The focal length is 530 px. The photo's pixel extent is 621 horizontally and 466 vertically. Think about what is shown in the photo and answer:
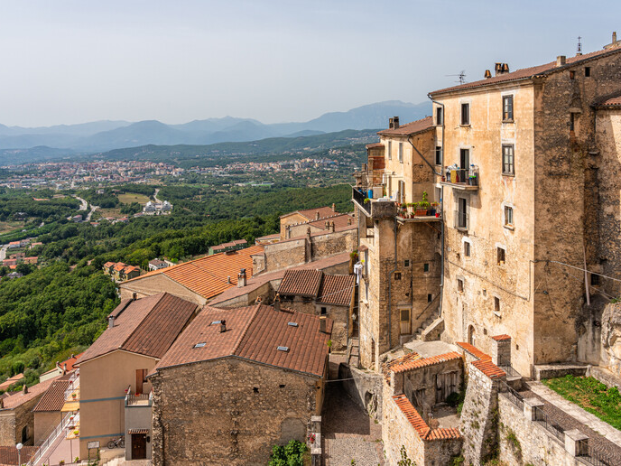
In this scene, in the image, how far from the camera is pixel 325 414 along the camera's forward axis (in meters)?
27.8

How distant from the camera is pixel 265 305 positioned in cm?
3277

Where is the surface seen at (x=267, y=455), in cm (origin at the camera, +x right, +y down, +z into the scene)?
(-211, 1095, 2590)

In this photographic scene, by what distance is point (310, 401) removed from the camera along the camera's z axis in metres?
25.6

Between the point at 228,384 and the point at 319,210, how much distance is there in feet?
120

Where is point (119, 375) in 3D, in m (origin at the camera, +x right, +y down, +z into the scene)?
(-10.76, 8.02, 29.73)

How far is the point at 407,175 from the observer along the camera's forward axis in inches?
1152

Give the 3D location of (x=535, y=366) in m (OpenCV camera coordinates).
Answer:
(8.89, 5.26, 20.70)

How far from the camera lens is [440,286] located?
2840 cm

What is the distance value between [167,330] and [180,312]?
352 cm

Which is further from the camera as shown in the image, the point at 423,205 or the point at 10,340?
the point at 10,340

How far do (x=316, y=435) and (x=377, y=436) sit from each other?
3.05 metres

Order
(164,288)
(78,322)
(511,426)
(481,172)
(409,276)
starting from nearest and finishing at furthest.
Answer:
(511,426), (481,172), (409,276), (164,288), (78,322)

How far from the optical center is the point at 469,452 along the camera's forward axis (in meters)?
19.0

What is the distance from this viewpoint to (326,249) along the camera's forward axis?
41.6 meters

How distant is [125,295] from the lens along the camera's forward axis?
147 feet

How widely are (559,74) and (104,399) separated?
27845 mm

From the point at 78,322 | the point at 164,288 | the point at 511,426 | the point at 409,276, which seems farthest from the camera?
the point at 78,322

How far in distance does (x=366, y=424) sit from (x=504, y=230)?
11.9 metres

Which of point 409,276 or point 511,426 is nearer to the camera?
point 511,426

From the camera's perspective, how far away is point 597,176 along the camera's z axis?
821 inches

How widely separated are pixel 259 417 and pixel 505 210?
15.1m
